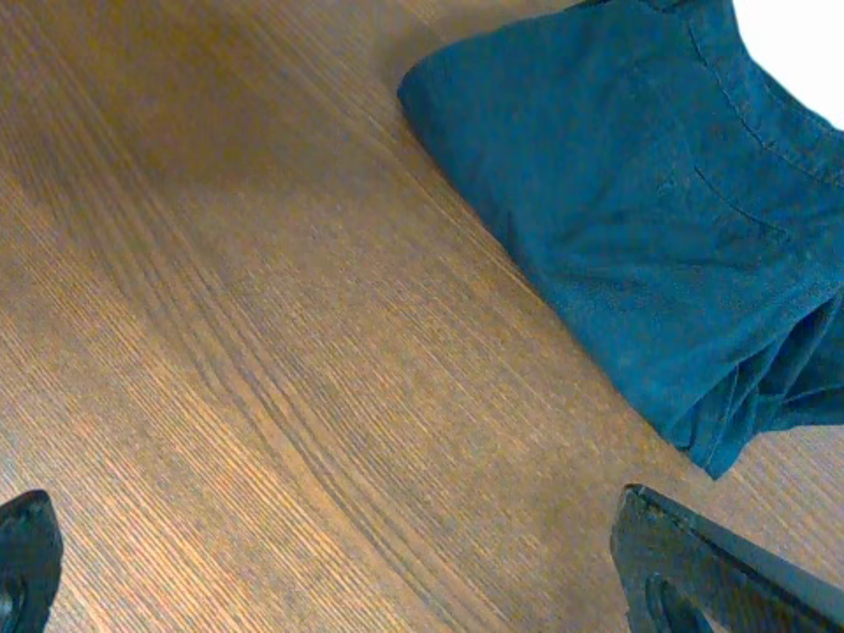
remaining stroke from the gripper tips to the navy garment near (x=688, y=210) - 9.7 in.
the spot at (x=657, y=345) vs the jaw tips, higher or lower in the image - Higher.
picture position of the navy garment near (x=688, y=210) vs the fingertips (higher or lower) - Higher.
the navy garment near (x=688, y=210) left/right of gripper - Right.
